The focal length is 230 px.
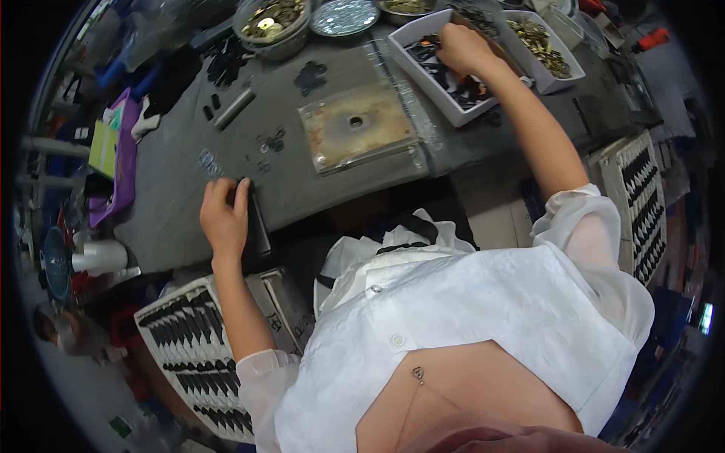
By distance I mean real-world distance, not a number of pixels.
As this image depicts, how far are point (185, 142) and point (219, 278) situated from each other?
1.004 feet

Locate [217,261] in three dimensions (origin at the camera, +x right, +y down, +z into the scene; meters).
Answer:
(-0.208, 0.059, 0.269)

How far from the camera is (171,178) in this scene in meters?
0.350

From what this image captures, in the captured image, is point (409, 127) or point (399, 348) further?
point (409, 127)

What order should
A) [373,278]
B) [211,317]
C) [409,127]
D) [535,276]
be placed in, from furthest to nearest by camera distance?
[211,317], [409,127], [373,278], [535,276]

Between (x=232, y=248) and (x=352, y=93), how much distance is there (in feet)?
0.955

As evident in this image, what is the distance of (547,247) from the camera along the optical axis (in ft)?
0.557

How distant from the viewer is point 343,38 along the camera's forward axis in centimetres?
34.5

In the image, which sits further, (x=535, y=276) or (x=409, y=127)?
(x=409, y=127)

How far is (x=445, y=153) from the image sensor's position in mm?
323

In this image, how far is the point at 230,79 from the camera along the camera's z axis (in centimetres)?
35.0

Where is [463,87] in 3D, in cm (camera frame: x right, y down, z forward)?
(15.7, -21.6, 31.4)

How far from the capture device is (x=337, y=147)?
32.9cm

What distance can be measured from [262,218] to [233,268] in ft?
0.333

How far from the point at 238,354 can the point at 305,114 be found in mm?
389

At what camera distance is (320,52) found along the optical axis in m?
0.347

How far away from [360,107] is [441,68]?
0.517 ft

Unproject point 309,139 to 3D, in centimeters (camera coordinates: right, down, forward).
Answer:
(-9.0, -12.1, 33.2)

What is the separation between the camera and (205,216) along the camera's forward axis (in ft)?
0.847

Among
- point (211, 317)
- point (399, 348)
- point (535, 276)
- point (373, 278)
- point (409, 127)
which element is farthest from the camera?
point (211, 317)

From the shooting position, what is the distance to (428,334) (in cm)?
19.5

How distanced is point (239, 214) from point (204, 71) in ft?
1.283

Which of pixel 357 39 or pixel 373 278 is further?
pixel 357 39
